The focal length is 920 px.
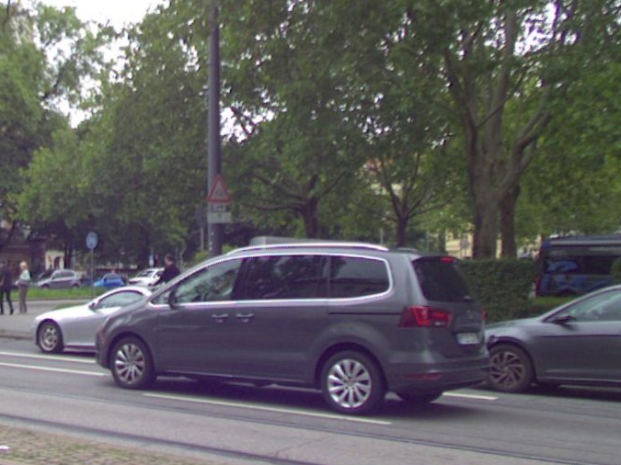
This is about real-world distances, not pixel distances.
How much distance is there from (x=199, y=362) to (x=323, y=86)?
494 inches

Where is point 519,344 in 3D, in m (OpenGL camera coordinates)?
(2.53, -1.37, -12.48)

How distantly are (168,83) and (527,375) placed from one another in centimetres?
2501

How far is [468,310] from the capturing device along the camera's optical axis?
9.65m

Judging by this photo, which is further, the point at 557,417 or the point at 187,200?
the point at 187,200

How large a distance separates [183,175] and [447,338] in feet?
81.8

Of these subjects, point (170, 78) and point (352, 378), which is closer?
point (352, 378)

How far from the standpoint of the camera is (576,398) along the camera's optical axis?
40.4 ft

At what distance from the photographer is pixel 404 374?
366 inches

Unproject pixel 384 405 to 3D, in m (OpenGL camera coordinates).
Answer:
(0.69, -1.68, -9.51)

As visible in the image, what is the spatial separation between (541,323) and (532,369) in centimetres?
59

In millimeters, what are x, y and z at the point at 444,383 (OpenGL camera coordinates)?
(1225, -1406, -9300)

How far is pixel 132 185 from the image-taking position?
122 ft

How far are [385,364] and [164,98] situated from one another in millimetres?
23422

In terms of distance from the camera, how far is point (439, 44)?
1811cm

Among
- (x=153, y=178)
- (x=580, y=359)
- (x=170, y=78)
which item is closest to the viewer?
(x=580, y=359)

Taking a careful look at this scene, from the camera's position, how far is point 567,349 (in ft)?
39.9

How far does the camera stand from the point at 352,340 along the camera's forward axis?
9528mm

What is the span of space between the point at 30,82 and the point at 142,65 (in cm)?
2679

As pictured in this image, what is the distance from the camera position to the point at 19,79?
54.6m

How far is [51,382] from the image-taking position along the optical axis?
1156 cm

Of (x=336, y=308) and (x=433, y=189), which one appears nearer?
(x=336, y=308)

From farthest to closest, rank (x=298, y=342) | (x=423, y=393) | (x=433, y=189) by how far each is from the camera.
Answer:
(x=433, y=189) > (x=298, y=342) > (x=423, y=393)
